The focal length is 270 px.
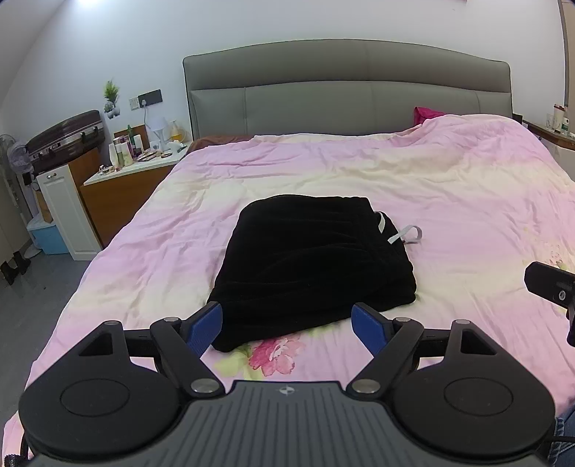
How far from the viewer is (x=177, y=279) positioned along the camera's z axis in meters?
0.490

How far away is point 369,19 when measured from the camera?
1057 millimetres

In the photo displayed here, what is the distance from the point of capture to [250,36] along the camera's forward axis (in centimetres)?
116.1

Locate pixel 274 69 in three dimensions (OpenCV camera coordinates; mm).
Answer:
(-67, -815, 1168)

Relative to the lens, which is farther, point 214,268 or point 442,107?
point 442,107

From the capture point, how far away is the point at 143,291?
465mm

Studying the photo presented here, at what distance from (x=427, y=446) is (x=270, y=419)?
3.4 cm

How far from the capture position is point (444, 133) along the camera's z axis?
2.590 ft

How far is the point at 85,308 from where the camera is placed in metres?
0.408

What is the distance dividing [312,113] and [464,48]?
1.063 m

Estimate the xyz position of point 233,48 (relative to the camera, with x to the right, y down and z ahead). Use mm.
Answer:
(-286, -976, 1165)

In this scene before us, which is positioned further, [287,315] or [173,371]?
[287,315]

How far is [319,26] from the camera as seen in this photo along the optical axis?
1.110m

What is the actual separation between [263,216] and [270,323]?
8.77 inches

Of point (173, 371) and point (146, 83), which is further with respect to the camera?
point (146, 83)

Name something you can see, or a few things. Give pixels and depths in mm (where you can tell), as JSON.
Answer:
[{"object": "dark suitcase", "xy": [65, 137]}, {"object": "grey padded headboard", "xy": [343, 87], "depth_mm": 1158}, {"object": "white cabinet", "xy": [66, 212], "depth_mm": 1354}, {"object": "wooden nightstand", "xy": [120, 194], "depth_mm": 1270}, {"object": "magenta cushion", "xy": [426, 114]}, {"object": "pink bedspread", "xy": [450, 201], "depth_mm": 608}]

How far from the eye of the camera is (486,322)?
1.091ft

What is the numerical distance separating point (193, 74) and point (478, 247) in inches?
58.18
